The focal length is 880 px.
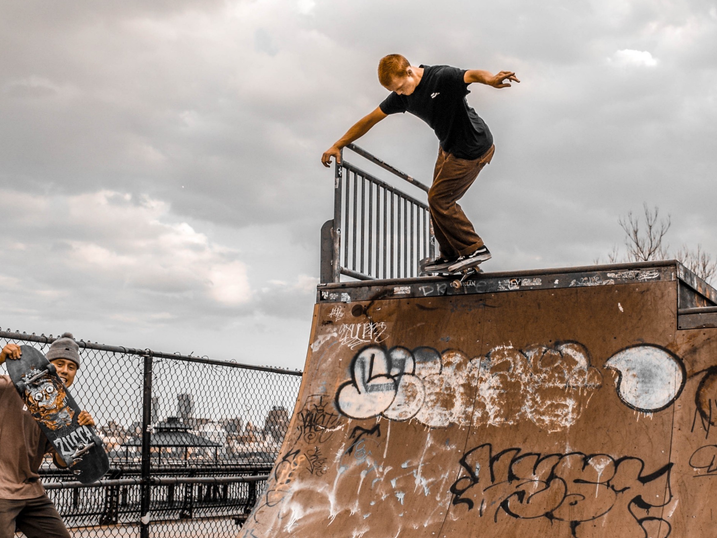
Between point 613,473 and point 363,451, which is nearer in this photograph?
point 613,473

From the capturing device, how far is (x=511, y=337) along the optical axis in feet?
20.4

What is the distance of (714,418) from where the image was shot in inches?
203

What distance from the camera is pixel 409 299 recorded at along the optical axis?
6.82 metres

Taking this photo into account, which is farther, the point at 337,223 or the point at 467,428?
the point at 337,223

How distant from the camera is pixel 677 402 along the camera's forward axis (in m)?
5.34

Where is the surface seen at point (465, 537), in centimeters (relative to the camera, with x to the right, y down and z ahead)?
(65, 161, 528)

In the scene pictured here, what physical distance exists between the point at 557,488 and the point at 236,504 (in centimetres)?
865

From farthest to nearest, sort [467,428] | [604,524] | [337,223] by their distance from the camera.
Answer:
[337,223]
[467,428]
[604,524]

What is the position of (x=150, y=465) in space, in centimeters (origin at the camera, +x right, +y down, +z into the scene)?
(-167, 161, 758)

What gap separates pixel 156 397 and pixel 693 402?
4.12m

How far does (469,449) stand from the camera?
581cm

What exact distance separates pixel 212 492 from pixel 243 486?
1.58 ft

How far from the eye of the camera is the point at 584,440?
17.9ft

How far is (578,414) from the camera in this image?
5599 millimetres

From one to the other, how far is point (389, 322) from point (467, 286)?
672mm

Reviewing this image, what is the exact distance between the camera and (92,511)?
10.3 m

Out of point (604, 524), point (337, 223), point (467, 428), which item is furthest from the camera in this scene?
point (337, 223)

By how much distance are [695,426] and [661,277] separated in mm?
1126

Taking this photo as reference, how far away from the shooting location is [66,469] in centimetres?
568

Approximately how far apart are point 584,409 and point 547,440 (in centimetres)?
32

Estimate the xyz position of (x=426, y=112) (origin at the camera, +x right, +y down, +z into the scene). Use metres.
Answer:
(0.53, -1.19, 6.69)

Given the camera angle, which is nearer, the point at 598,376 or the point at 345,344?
the point at 598,376
